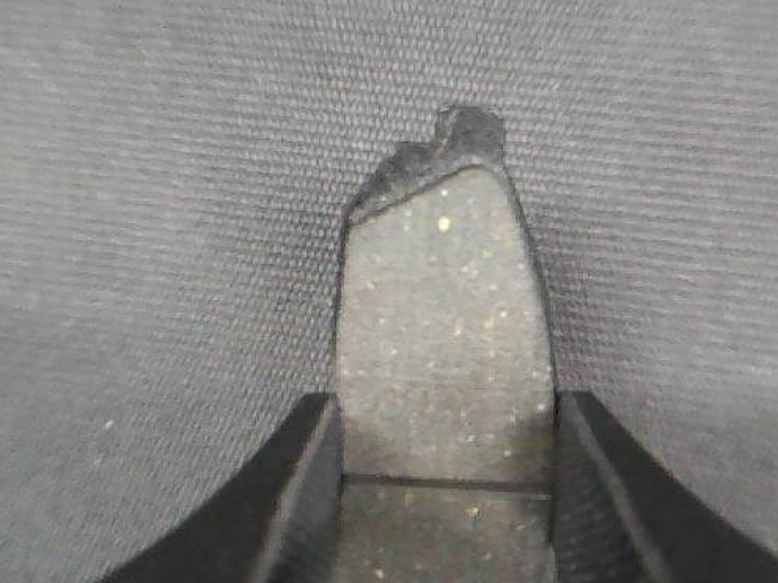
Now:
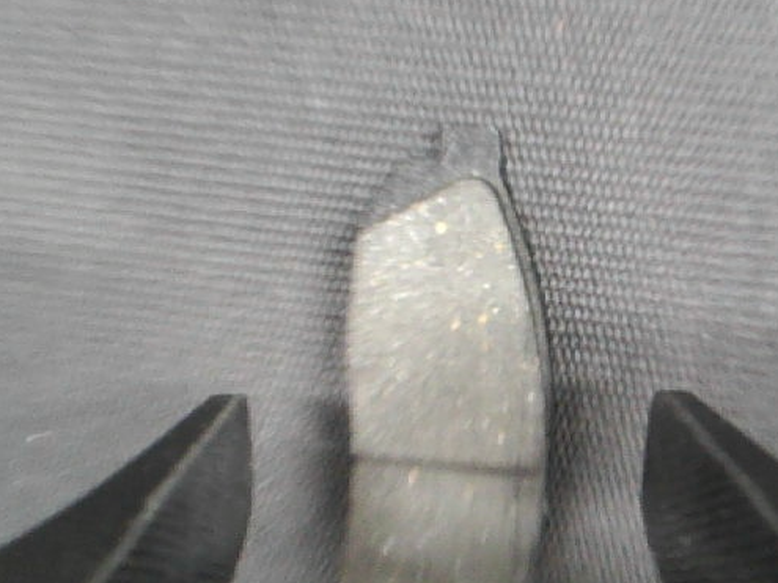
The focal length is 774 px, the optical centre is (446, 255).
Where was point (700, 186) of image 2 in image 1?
[670, 215]
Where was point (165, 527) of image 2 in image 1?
on the gripper
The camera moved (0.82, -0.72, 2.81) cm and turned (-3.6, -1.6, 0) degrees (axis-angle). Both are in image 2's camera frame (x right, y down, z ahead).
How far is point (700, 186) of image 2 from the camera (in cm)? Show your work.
In image 1: (670, 215)
Lens distortion: small
Without the rotation = (670, 215) rotated by (3.6, 1.6, 0) degrees = (695, 165)
Disparity in y = 165 - 186 = -21 px
Pixels from centre = 165 - 255 = -90 px
Depth = (focal length * move down - pixels from centre * move ahead) / disparity = (774 * (-0.72) - (-90) * 2.81) / (-21) = (-557.28 - (-252.9)) / (-21) = -304.38 / (-21) = 14.5 cm
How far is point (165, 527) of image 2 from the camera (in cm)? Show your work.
In image 1: it moves with the camera, so can't triangulate
Depth ~ 8.3 cm
